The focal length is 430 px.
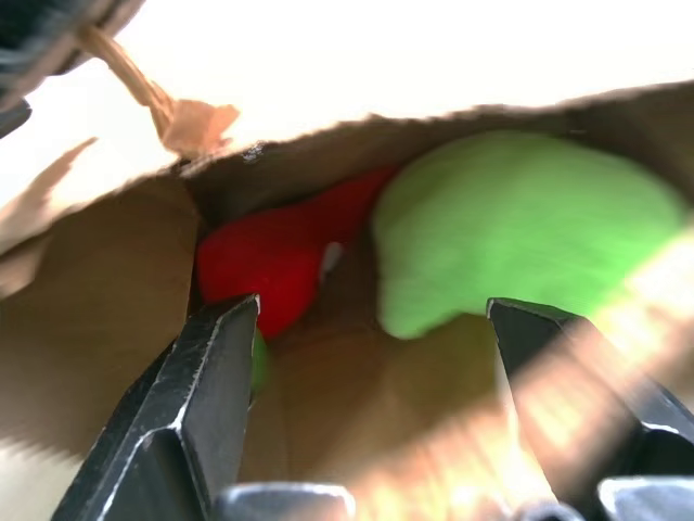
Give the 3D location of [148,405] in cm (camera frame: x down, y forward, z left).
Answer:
(2.1, 6.1, 2.8)

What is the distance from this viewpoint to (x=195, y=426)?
2.40 inches

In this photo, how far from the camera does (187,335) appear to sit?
0.074 metres

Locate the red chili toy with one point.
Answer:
(271, 254)

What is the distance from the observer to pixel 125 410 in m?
0.061

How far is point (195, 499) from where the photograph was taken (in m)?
0.060

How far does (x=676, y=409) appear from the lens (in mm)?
62

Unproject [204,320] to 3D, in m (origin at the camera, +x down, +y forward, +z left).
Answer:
(0.011, 0.079, 0.025)

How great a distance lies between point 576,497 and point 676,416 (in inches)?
0.79

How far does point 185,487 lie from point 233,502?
1.1 cm

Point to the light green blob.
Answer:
(521, 228)

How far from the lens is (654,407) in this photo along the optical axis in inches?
2.41

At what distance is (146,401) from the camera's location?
0.202 feet

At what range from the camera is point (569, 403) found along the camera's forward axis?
7.2 centimetres
